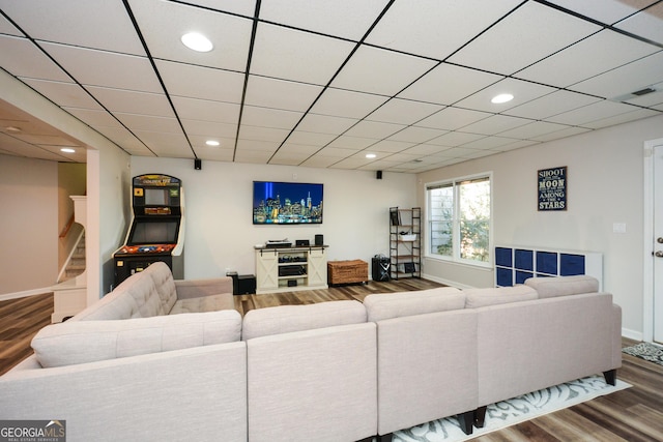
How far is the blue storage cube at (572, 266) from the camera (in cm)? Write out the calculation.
Edges: (560, 264), (585, 264)
Real size ≈ 32.2 cm
Apparent size = 585 − 560 = 25 px
Focal length ≈ 290 px
Depth = focal length × real size / apparent size = 290 × 32.2 / 25 = 373.5 cm
